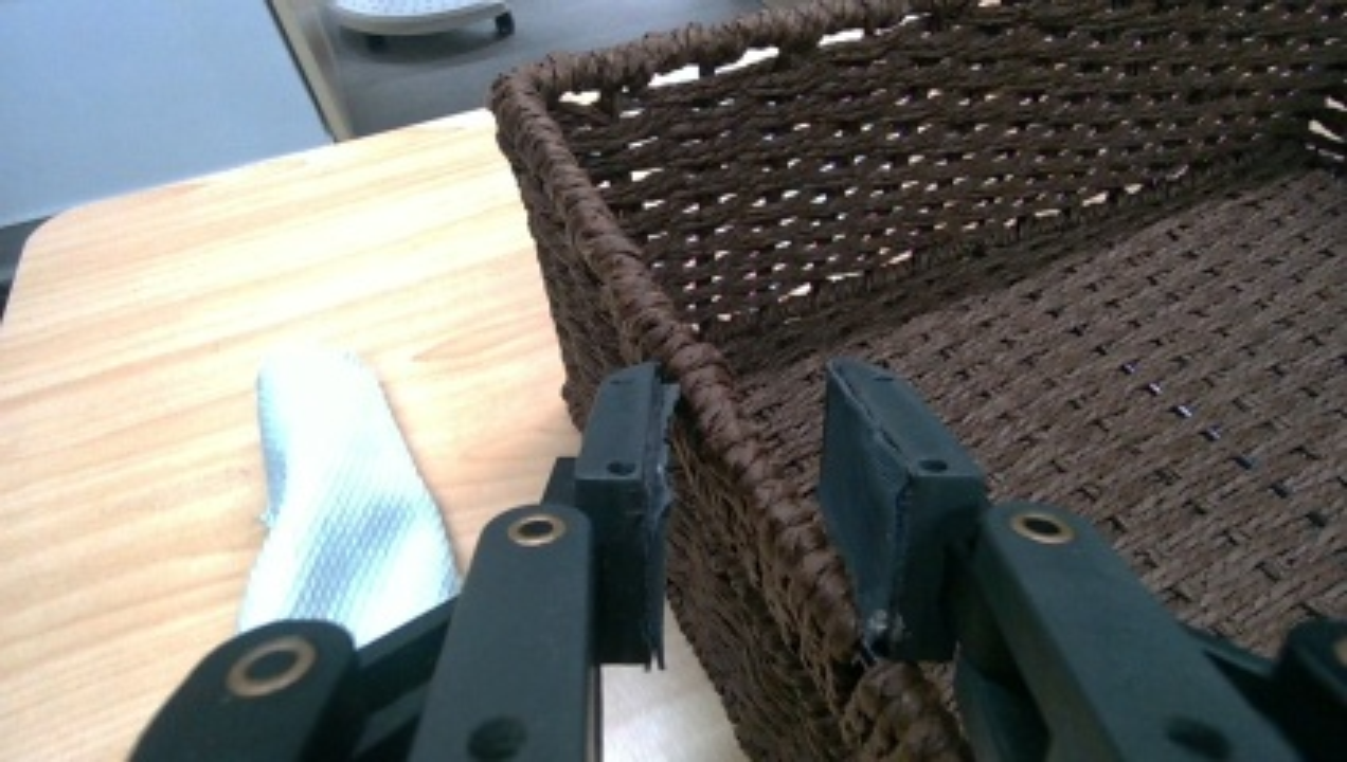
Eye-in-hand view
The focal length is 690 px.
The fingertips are 4 inches off the table.
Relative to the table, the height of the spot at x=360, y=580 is 1 inch.
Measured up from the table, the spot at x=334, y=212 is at 0 inches.
